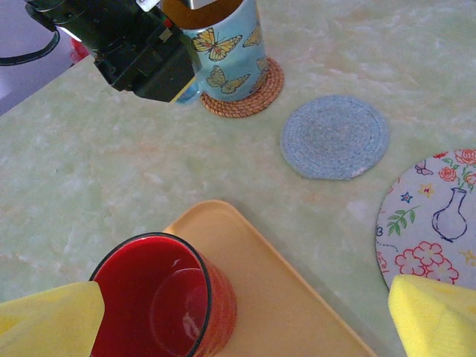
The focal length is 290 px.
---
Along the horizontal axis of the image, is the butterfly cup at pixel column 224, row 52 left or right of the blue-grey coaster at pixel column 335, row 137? left
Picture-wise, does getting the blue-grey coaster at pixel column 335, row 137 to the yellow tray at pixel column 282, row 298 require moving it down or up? down
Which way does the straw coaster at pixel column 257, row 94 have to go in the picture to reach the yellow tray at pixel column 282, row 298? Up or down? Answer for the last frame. down
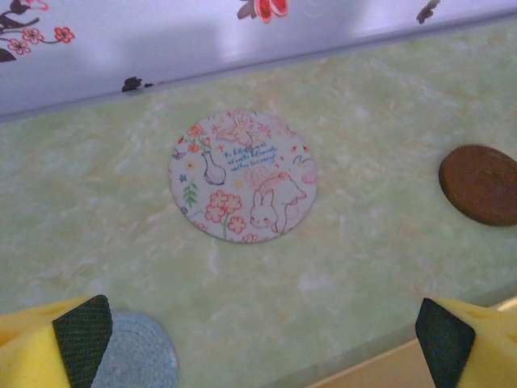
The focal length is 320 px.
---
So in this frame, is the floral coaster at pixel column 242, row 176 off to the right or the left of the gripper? left
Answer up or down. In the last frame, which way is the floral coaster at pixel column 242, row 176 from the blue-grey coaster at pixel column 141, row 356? up
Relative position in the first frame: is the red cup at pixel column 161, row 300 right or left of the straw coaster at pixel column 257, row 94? left
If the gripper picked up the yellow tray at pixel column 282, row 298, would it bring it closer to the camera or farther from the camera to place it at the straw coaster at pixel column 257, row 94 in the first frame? farther
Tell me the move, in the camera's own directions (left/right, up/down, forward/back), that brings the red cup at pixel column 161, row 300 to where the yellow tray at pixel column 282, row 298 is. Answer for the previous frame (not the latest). right 10.5 centimeters / up 0.8 centimeters / back 1.4 centimeters
